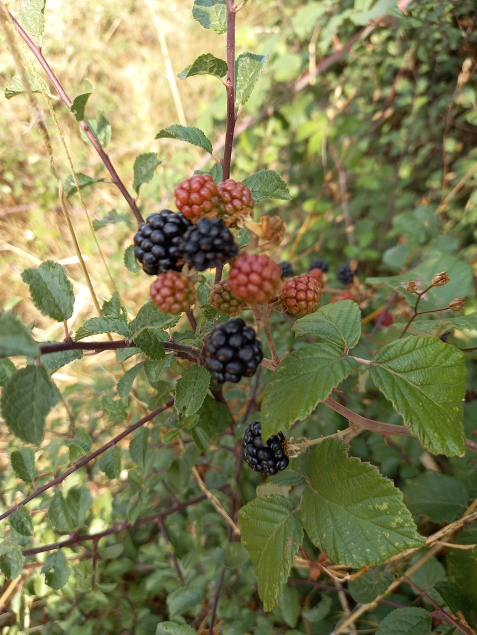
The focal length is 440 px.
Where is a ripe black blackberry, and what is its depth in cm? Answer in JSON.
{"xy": [160, 242], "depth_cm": 11.9}
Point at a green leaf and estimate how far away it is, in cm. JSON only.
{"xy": [353, 510], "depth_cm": 13.3}
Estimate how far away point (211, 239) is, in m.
0.11
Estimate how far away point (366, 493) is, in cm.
13.2
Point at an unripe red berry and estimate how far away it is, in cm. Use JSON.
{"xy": [254, 278], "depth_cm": 10.6}
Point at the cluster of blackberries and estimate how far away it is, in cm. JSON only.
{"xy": [181, 242], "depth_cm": 11.1}
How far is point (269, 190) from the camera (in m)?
0.14
